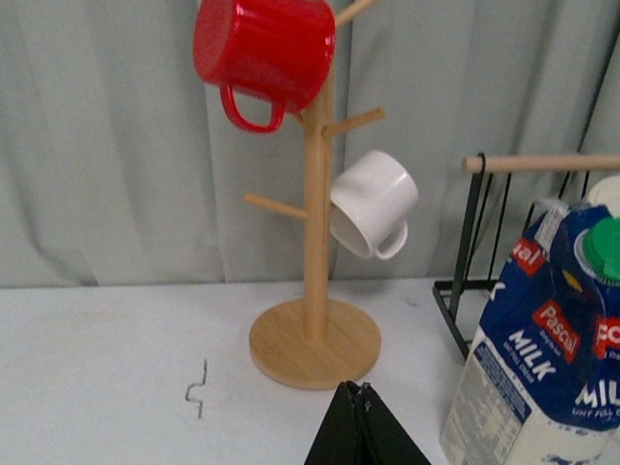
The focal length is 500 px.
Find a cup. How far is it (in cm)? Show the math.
Location: (373, 198)
Opposite edges: (356, 256), (386, 154)
Size in the image = sqrt((386 - 356)**2 + (256 - 154)**2) = 106 px
Physical size ~ 9.2 cm
Distance = focal length * physical size / size in the image = 500 * 9.2 / 106 = 43.4 cm
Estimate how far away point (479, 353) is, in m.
0.325
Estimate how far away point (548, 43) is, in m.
0.417
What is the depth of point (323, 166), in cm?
37.5
